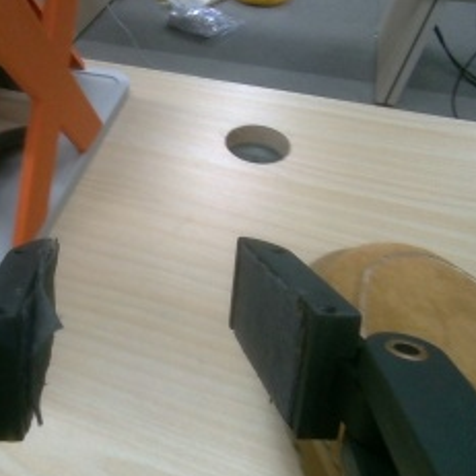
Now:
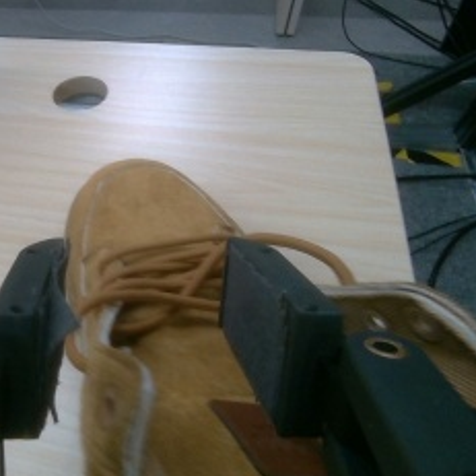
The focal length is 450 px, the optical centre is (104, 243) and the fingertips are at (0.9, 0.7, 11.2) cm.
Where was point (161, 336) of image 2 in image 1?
out of view
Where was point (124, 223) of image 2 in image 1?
[432, 337]
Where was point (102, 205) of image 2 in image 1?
[379, 302]
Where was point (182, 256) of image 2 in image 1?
out of view
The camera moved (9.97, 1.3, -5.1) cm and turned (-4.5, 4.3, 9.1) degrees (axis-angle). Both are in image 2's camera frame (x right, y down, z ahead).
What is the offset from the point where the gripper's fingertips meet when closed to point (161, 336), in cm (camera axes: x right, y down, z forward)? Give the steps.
Same point in image 1: out of view, so can't triangulate
Depth ≈ 16.9 cm
Right of the camera = (x − centre x) × depth ÷ focal length = (161 − 104) × 16.9 ÷ 450 = 2.1 cm
Down from the camera = (y − centre y) × depth ÷ focal length = (336 − 243) × 16.9 ÷ 450 = 3.5 cm
From the fingertips = (right, down, depth) − fingertips = (2.1, 3.5, 16.9) − (0.9, 0.7, 11.2) = (1.2, 2.8, 5.7) cm
Between the fingers? no
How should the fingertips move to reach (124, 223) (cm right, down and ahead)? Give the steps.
Same point in image 1: (432, 337)
Lens distortion: small
Corrected for the turn = (432, 337) rotated by (4.5, -4.3, -9.1) degrees = (388, 250)
Shift in x = 388 − 124 = 264 px
Pixels from centre = 388 − 104 = 284 px
Depth = (focal length × move right − pixels from centre × move ahead) ÷ shift = (450 × 9.97 − 284 × (-5.1)) ÷ 264 = (4486.5 − (-1448.4)) ÷ 264 = 5934.9 ÷ 264 = 22.5 cm
Right of the camera = (x − centre x) × depth ÷ focal length = (124 − 104) × 22.5 ÷ 450 = 1.0 cm
Down from the camera = (y − centre y) × depth ÷ focal length = (223 − 243) × 22.5 ÷ 450 = -1.0 cm
From the fingertips = (right, down, depth) − fingertips = (1.0, -1.0, 22.5) − (0.9, 0.7, 11.2) = (0.1, -1.7, 11.3) cm
Between the fingers? no
